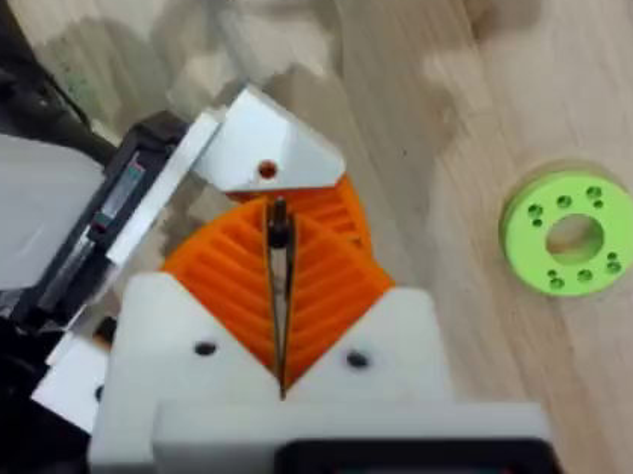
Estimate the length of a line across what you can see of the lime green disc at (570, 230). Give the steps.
Real size ≈ 9.0 cm
Opposite edges: (570, 171), (570, 296)
Size in the image = 296 - 171 = 125 px
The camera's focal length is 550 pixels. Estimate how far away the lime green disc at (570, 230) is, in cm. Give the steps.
Distance = focal length * real size / size in the image = 550 * 9.0 / 125 = 39.6 cm
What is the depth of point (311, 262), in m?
0.170
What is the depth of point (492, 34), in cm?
36.3
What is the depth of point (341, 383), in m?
0.121
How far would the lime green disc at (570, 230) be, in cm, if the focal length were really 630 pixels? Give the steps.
Distance = focal length * real size / size in the image = 630 * 9.0 / 125 = 45.4 cm
